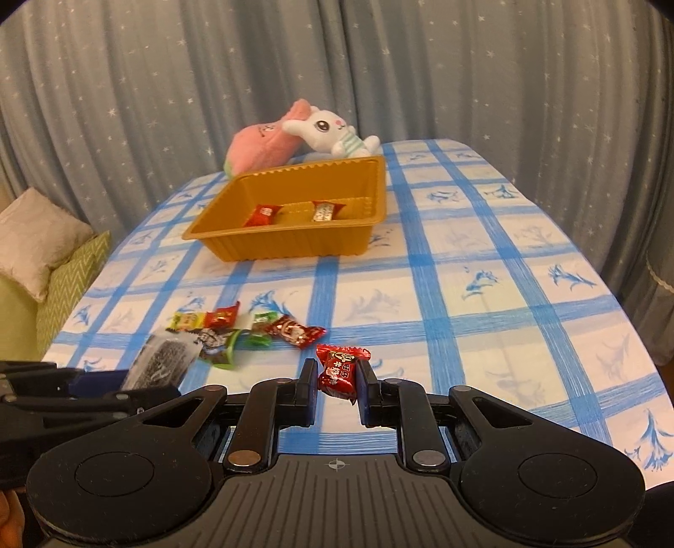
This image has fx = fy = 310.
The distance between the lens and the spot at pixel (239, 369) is 11.4 in.
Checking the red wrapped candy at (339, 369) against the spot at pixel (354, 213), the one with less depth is the red wrapped candy at (339, 369).
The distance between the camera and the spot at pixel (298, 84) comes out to 27.1 in.
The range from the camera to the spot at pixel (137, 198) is 37.0 in.
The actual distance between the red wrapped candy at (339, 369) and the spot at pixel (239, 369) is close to 7.4 in.
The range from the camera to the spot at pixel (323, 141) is 22.7 in.
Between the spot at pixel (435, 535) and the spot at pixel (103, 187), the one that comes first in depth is the spot at pixel (435, 535).
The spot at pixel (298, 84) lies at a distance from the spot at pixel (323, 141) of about 10.9 in.
